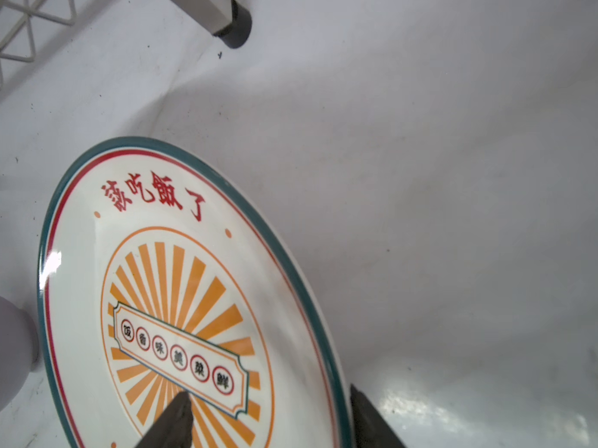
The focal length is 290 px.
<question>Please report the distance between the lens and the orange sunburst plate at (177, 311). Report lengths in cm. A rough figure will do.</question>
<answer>15 cm</answer>
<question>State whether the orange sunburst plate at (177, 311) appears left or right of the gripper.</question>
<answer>left</answer>
